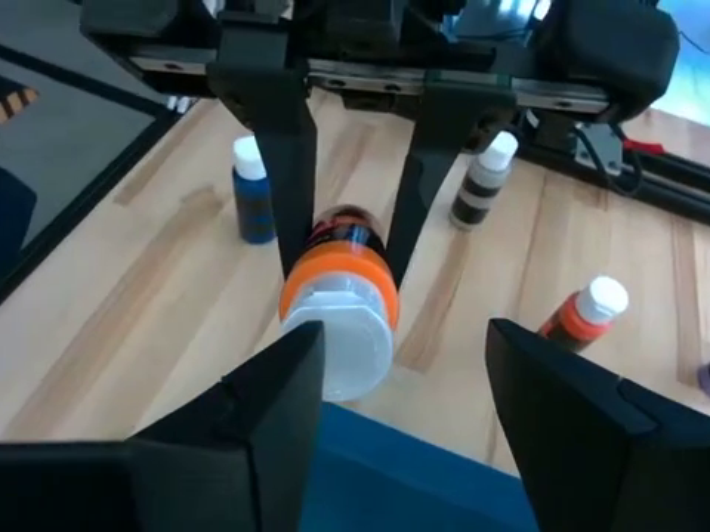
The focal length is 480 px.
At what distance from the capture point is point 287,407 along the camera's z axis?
0.251 feet

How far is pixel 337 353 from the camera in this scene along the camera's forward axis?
0.112 metres

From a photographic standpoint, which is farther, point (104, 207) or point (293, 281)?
point (104, 207)

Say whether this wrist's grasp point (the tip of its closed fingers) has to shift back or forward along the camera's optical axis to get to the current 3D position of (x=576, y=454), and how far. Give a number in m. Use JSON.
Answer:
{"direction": "back", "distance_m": 0.039}

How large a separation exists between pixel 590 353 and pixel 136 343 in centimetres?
36.1

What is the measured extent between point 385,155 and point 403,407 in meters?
0.262

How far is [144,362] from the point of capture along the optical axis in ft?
1.153

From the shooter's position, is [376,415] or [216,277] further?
[216,277]

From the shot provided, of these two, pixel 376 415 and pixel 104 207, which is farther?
pixel 104 207

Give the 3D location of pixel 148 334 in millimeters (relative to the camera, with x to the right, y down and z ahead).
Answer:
(-153, 51, 364)

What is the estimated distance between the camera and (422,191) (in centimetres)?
15.9

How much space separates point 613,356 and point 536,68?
32.0 centimetres

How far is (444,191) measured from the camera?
1.585 feet

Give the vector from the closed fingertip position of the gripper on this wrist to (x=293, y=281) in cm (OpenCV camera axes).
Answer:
(-3.0, -1.4, 1.7)

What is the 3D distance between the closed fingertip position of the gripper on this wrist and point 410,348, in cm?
27.9

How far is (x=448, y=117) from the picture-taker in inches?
6.16

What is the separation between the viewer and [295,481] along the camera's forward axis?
0.270 feet

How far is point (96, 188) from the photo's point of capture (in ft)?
1.417

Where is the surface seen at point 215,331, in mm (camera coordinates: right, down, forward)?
(-106, 50, 371)

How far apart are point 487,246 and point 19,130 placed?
1675 millimetres

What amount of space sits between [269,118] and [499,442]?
29.1cm

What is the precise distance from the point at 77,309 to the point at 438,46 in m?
0.333

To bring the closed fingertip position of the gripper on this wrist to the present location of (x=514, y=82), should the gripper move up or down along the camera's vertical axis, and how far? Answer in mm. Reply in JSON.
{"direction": "up", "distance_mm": 79}

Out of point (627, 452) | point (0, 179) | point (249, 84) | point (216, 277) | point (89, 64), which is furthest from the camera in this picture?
point (89, 64)

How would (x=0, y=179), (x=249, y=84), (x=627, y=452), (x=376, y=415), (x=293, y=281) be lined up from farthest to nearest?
(x=0, y=179) > (x=376, y=415) > (x=249, y=84) > (x=293, y=281) > (x=627, y=452)

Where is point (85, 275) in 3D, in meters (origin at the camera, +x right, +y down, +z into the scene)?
(-0.212, 0.008, 0.384)

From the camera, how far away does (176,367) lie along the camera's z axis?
353mm
